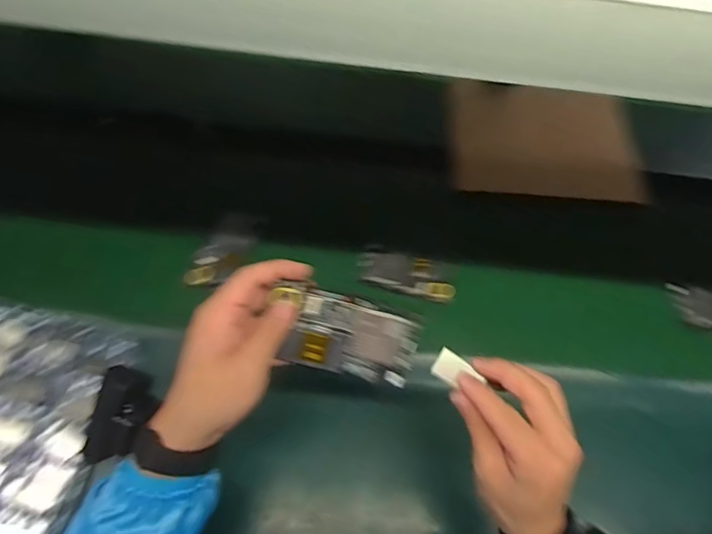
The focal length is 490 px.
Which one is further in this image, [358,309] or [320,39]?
[358,309]

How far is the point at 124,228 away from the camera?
3.603ft

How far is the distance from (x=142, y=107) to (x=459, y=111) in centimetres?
62.4

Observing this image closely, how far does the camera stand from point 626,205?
0.74m

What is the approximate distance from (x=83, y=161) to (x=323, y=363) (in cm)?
77.9

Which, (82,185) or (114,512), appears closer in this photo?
(114,512)

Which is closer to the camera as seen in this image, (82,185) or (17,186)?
(17,186)

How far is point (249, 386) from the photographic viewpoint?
365mm

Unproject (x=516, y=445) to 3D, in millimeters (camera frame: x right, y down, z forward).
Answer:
(119, 131, 353)

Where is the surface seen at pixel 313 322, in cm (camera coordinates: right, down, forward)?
(-3.4, 4.6, 40.6)

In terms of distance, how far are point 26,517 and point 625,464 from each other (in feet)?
2.19

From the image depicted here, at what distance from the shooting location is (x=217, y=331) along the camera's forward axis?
1.195ft

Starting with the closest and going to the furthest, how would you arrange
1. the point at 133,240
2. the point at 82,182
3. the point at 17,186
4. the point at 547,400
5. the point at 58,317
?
1. the point at 547,400
2. the point at 58,317
3. the point at 17,186
4. the point at 82,182
5. the point at 133,240

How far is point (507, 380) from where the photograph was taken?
374mm

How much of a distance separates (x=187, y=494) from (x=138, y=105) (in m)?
0.83

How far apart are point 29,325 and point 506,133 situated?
720 millimetres

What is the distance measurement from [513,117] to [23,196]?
854 mm

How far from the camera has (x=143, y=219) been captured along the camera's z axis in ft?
3.68

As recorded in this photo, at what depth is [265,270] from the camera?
38.2 centimetres

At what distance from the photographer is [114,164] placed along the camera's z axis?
1010 millimetres

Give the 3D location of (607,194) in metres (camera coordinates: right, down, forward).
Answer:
(0.390, -0.112, 0.732)

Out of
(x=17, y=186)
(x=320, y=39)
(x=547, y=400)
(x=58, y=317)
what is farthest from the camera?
(x=17, y=186)

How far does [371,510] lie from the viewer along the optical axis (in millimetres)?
536
